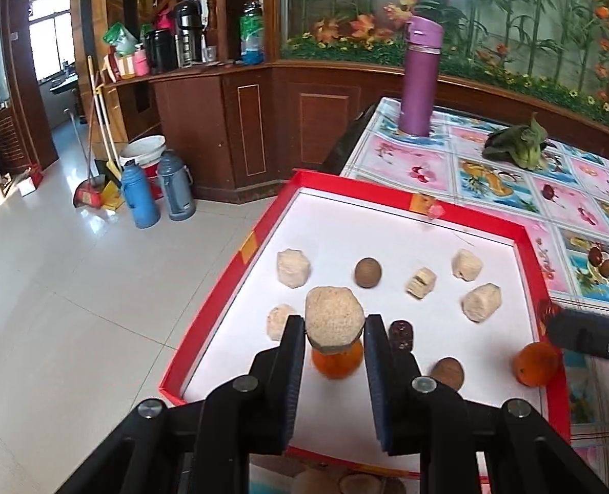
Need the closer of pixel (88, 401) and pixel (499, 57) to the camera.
pixel (88, 401)

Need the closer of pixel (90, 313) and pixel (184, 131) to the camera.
pixel (90, 313)

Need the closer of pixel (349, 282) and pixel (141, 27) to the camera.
pixel (349, 282)

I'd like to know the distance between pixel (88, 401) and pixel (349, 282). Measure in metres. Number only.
1.140

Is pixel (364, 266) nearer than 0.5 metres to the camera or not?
Yes.

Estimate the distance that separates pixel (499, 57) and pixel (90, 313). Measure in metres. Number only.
2.122

